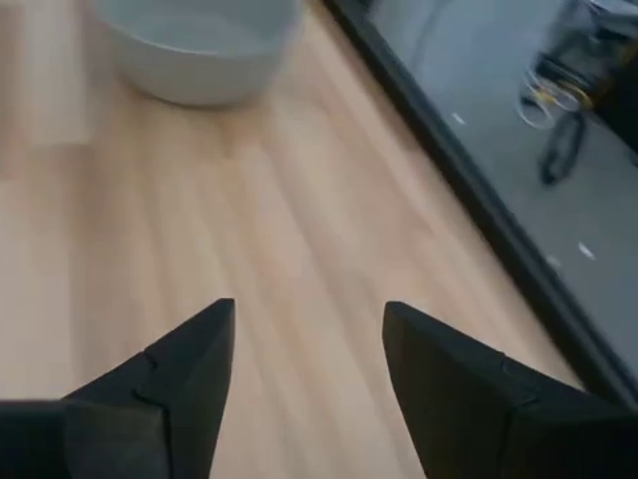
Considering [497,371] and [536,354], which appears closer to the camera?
[497,371]

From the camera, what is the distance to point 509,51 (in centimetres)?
248.1

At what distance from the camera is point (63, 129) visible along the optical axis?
287 millimetres

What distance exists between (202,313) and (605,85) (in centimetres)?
228.5

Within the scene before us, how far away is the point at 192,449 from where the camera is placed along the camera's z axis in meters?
0.07

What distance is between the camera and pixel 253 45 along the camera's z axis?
373mm

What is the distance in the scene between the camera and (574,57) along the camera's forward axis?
7.754 ft

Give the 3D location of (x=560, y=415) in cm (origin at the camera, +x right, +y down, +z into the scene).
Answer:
(3.1, 2.3, 5.9)

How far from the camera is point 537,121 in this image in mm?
2107

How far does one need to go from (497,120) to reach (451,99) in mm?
231

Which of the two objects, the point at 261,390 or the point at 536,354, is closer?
the point at 261,390

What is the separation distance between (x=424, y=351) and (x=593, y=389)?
255mm

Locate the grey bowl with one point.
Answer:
(204,48)

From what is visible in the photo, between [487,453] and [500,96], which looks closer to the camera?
[487,453]

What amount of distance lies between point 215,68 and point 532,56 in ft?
8.82

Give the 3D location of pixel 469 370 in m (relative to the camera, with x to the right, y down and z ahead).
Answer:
(0.024, 0.021, 0.072)

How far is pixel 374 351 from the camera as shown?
259mm

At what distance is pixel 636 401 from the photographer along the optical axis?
10.64 inches
